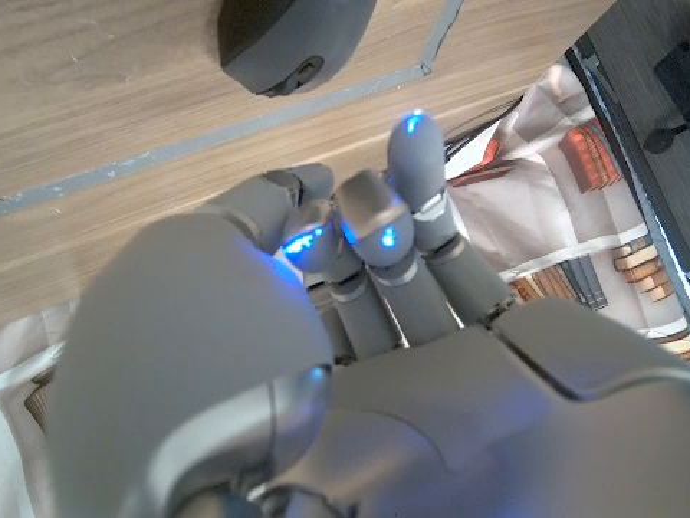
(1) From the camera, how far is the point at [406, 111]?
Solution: 13.8 in.
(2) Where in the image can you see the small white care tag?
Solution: No small white care tag in this image.
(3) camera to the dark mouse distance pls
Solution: 6.1 in.
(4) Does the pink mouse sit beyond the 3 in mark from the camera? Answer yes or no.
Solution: No pink mouse in view.
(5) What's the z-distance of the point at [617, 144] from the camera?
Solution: 53.0 in.
